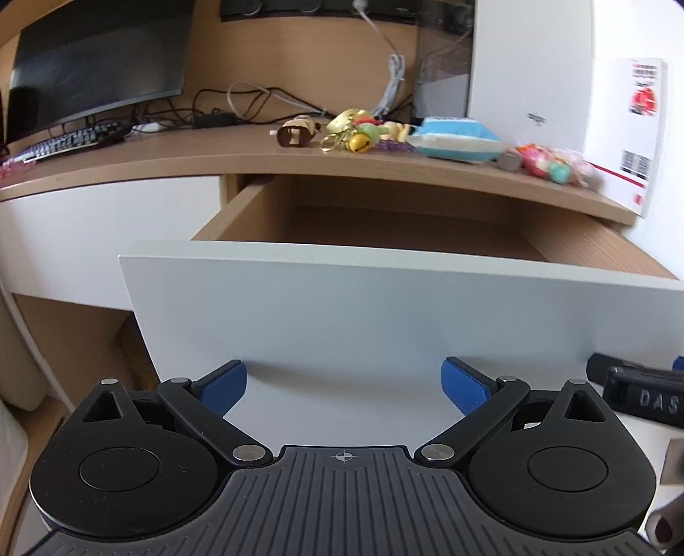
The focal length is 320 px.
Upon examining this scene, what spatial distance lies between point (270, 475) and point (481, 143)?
0.944ft

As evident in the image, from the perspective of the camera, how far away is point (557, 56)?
0.26 meters

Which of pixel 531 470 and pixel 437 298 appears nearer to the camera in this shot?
pixel 531 470

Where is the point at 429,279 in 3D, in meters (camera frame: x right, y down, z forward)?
(0.030, -0.002, 0.110)

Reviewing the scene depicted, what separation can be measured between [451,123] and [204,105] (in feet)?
2.17

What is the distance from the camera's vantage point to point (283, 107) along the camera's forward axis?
2.162ft

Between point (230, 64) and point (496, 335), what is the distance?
0.80 metres

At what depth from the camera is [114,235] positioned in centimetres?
26.5

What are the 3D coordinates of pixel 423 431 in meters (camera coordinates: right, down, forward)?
(0.040, 0.074, 0.148)

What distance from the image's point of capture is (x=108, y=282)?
0.964ft

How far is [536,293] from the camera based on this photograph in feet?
0.36

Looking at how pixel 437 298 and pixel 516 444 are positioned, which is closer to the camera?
pixel 516 444

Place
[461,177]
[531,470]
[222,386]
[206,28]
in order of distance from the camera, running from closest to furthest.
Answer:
[531,470]
[222,386]
[461,177]
[206,28]

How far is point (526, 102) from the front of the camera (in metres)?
0.31

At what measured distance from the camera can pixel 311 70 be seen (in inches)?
24.16

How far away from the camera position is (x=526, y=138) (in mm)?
340

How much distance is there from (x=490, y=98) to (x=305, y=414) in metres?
0.40

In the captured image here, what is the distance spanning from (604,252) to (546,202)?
109 millimetres

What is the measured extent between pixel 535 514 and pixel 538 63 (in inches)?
18.04

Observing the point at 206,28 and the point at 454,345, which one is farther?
the point at 206,28

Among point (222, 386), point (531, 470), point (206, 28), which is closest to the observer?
point (531, 470)

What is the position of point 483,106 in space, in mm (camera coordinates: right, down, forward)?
(173, -222, 321)

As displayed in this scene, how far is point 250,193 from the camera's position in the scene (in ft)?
0.77
